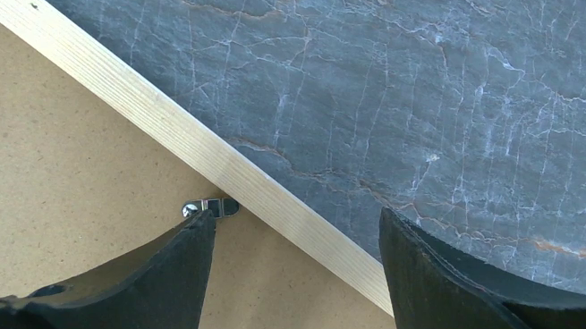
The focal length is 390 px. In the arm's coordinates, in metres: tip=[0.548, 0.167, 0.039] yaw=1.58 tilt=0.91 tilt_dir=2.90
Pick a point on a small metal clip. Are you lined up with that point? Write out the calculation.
Small metal clip: pixel (225, 206)
Going straight down, the gripper lands at: (289, 214)
Error right in the image ≈ -0.025 m
Error up in the image ≈ 0.003 m
Image right, in the arm's axes = (cos(yaw), sin(yaw)) = (cos(1.58), sin(1.58)) = (-0.009, 1.000)
Image up, in the arm's axes = (-sin(yaw), cos(yaw)) = (-1.000, -0.009)
Move = error right × image right + error up × image up = -0.025 × (-0.009, 1.000) + 0.003 × (-1.000, -0.009) = (-0.003, -0.025) m
Target = tip + move = (0.548, 0.167) + (-0.003, -0.025) = (0.545, 0.142) m
Length of the move = √((-0.003)² + (-0.025)²) = 0.025 m
Lined up (within 0.02 m)? 0.025 ≥ 0.02, so no
